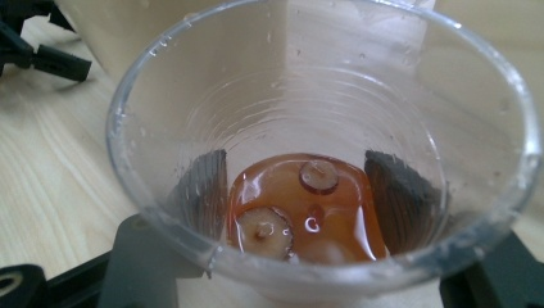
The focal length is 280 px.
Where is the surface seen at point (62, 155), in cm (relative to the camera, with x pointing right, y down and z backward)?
(-17.2, 0.2, -22.8)

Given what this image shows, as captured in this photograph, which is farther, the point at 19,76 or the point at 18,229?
the point at 19,76

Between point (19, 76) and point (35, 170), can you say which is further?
point (19, 76)

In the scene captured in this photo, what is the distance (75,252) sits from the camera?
173 mm

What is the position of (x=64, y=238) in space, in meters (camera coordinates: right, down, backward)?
(-0.134, 0.055, -0.180)

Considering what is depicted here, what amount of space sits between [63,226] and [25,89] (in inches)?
7.98

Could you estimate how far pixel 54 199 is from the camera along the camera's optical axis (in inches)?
7.88

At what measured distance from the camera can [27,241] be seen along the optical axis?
0.592 feet

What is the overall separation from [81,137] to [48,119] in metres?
0.051

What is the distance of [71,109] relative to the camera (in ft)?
0.872

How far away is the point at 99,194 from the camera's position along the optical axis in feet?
0.654

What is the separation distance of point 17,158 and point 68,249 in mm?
116

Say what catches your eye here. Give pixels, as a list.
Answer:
- clear plastic cup (321, 148)

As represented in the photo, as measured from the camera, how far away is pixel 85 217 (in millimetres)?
189

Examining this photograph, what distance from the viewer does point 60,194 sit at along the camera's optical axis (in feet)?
0.664

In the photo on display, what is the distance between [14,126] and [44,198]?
109 mm

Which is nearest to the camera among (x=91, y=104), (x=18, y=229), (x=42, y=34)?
(x=18, y=229)

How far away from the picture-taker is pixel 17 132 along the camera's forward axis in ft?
0.825
